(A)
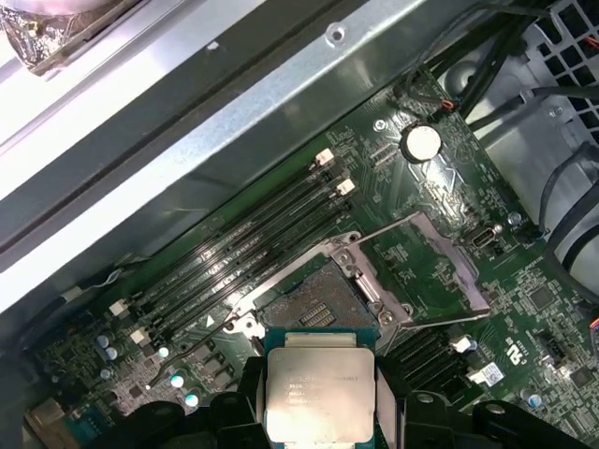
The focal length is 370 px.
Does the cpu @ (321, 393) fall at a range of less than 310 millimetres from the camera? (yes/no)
Yes.
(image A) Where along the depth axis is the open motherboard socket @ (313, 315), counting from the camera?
Roughly 231 millimetres.
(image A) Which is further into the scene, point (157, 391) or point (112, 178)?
Point (157, 391).
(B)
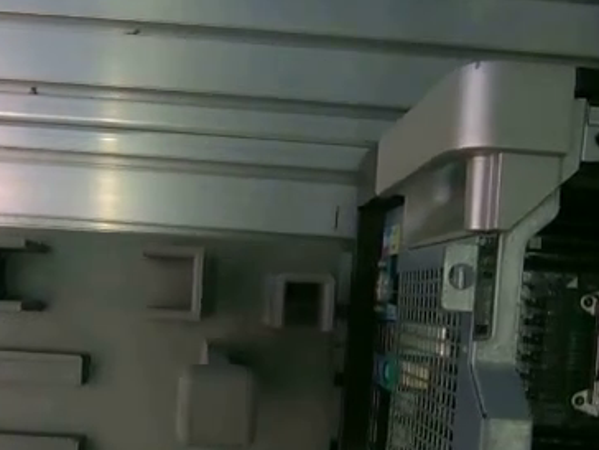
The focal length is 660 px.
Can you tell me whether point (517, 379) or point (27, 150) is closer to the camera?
Point (517, 379).
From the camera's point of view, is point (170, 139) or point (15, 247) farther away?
Point (170, 139).
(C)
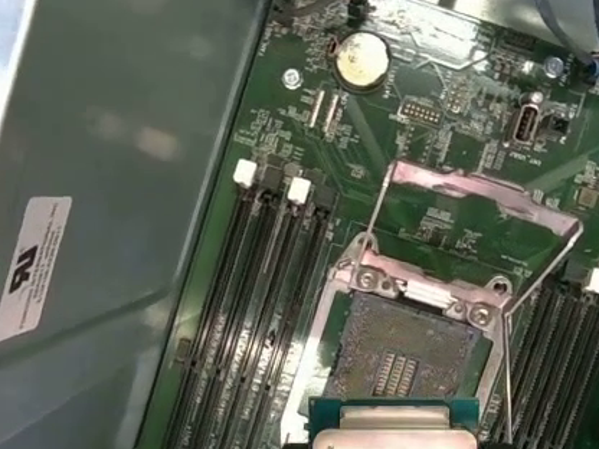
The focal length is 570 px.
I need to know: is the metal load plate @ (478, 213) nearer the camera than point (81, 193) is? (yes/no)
No.
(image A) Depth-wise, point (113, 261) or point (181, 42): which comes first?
Point (113, 261).
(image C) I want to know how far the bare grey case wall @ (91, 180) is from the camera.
Roughly 135 millimetres.
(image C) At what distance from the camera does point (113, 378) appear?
Roughly 197 millimetres.
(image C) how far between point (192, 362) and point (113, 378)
Roughly 38 millimetres.
